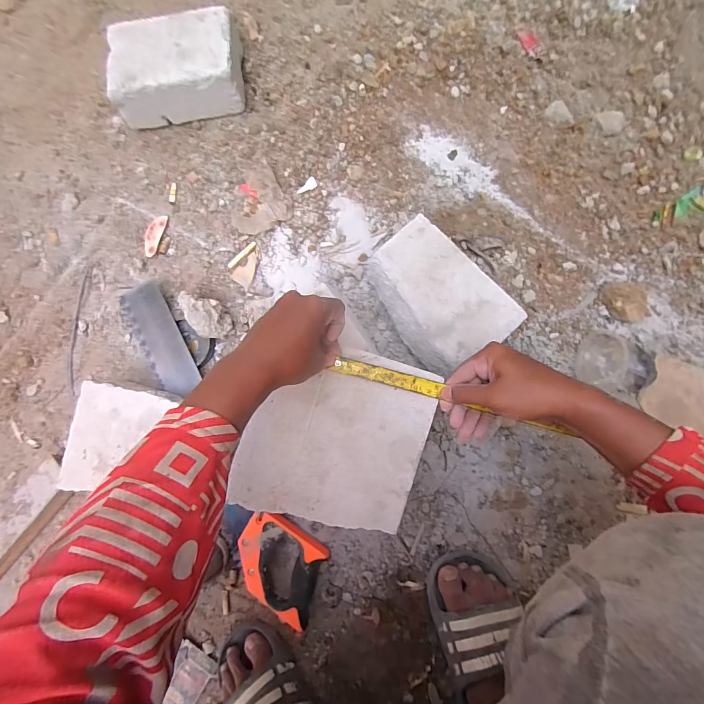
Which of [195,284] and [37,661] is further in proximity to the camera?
[195,284]

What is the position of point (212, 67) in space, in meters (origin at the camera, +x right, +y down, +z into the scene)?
(-0.211, -0.426, 0.584)

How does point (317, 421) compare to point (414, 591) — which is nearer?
point (317, 421)

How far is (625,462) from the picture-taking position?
340mm

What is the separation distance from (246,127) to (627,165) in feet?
1.974

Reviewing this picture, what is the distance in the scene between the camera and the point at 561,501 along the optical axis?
21.29 inches

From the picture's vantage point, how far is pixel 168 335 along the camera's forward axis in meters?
0.598

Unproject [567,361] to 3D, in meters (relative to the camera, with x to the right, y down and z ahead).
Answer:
(0.307, 0.014, 0.555)

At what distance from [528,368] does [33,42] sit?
1.046 metres

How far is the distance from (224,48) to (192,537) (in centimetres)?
68.2

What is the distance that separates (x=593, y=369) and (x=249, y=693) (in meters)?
0.642

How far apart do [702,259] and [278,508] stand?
675mm

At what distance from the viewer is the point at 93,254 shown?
2.160 feet

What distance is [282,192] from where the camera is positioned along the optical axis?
2.052ft

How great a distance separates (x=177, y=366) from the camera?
599mm

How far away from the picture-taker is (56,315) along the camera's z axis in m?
0.649

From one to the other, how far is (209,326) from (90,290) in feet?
0.840

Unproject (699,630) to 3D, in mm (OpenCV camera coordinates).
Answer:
(143, 115, 159)

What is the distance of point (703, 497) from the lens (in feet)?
0.988

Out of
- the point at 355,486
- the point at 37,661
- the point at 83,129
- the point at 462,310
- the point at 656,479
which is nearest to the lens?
the point at 37,661

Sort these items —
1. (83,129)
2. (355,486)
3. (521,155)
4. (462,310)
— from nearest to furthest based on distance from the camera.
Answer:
(355,486), (462,310), (521,155), (83,129)

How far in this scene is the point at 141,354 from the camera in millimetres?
614

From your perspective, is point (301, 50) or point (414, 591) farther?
point (301, 50)
